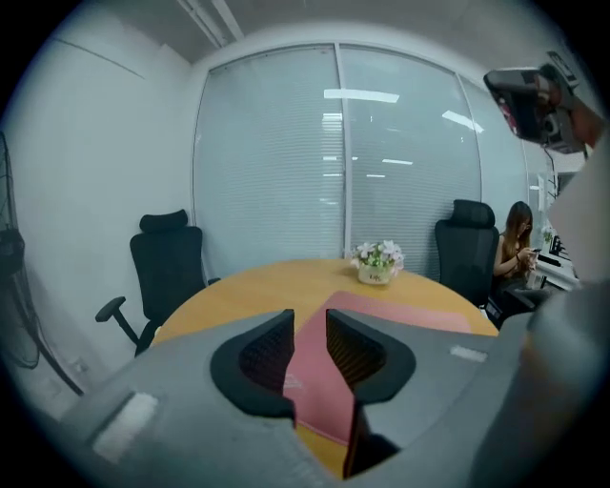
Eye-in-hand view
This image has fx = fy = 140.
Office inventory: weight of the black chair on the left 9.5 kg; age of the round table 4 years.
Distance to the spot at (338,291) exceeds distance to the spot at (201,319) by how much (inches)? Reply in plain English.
Around 7.4 inches deeper.
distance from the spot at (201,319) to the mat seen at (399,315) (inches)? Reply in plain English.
Approximately 23.7 inches.
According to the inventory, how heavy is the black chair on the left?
The inventory lists it at 9.5 kg.
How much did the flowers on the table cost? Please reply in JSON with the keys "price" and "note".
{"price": null, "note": "The photo doesn't show what the flowers cost."}
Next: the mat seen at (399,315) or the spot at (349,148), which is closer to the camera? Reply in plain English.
The mat seen at (399,315) sits closer.
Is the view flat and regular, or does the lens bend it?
Bent, like a fisheye lens
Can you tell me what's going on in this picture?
A gripper is held over a round wooden table with a pink mat and a small pot of flowers, in an office with black chairs, a glass wall and a person looking down at the right.
